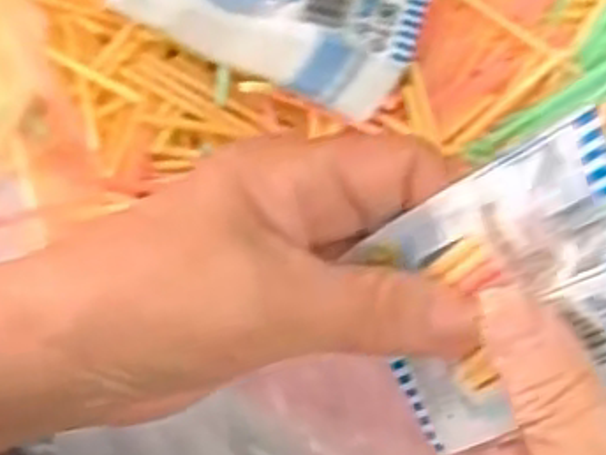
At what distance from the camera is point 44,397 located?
0.852 ft

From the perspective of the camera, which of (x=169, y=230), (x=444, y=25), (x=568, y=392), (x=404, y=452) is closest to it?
(x=568, y=392)

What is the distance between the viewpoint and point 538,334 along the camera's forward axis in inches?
8.92

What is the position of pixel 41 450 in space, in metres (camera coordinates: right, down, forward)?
(-0.086, 0.073, 0.328)

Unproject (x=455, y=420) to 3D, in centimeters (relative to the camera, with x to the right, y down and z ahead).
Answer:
(4.1, 5.2, 26.9)

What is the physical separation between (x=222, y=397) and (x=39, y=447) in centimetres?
6.2

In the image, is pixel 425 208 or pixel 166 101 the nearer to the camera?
pixel 425 208

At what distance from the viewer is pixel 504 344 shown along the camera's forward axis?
0.230 metres

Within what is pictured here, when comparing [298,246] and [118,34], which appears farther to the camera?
[118,34]

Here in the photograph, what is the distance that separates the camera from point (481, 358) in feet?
0.838

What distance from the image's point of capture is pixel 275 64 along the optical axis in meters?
0.350

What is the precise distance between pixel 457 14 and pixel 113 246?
0.566 feet

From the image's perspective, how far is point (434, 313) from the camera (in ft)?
0.821

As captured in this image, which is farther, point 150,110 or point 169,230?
point 150,110

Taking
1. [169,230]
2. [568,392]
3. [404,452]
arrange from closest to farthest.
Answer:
[568,392] < [169,230] < [404,452]

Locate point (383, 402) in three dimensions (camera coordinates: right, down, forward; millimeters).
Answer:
(26, 58, 329)

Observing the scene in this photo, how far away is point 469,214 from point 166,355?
0.083m

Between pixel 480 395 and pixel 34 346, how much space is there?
4.53 inches

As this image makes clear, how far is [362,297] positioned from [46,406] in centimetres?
8.9

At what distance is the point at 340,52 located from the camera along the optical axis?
349mm

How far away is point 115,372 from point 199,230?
0.139 feet

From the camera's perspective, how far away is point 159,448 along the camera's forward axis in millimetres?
331

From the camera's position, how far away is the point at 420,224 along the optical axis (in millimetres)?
260
